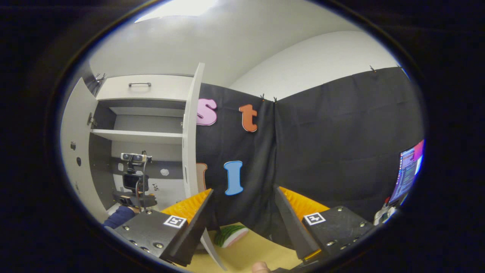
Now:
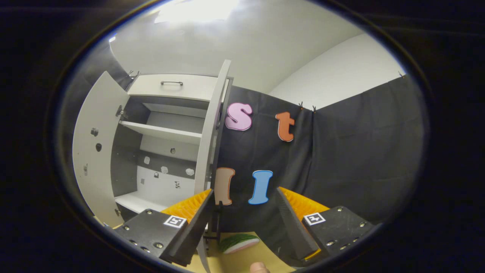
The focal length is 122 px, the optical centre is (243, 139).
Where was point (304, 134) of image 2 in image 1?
[267, 124]
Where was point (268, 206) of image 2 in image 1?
[244, 195]
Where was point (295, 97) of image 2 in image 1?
[255, 89]
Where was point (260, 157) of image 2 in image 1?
[228, 149]
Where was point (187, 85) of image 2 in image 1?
[156, 85]
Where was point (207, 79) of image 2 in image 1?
[176, 79]
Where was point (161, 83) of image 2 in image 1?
[129, 86]
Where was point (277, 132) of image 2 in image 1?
[241, 123]
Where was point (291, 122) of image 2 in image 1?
[254, 113]
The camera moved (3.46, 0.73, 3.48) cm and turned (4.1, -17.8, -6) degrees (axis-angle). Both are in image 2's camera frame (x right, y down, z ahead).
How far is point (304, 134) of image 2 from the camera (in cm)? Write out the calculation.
Match in image 1: (267, 124)
Lens distortion: too large to triangulate
Depth ≈ 91.1 cm
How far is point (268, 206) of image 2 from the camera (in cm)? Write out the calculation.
Match in image 1: (244, 195)
Lens distortion: too large to triangulate
Depth ≈ 82.6 cm
